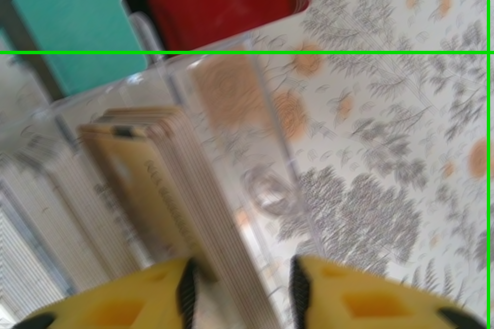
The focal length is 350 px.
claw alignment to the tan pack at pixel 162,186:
Left by 0.8 inches and up by 1.1 inches
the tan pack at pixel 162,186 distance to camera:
3.3 inches
